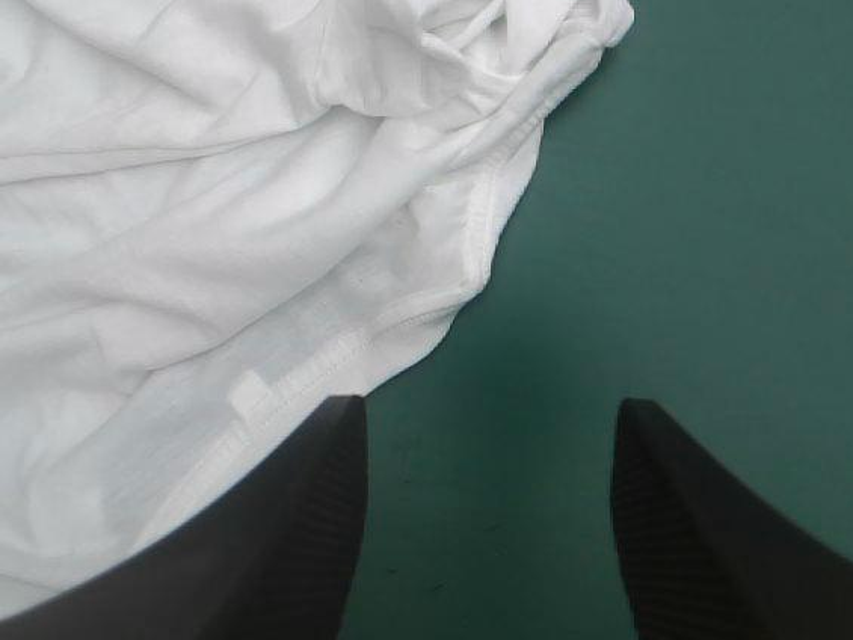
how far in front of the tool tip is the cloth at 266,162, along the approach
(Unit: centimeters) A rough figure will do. Approximately 20 centimeters
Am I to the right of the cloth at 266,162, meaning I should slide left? Yes
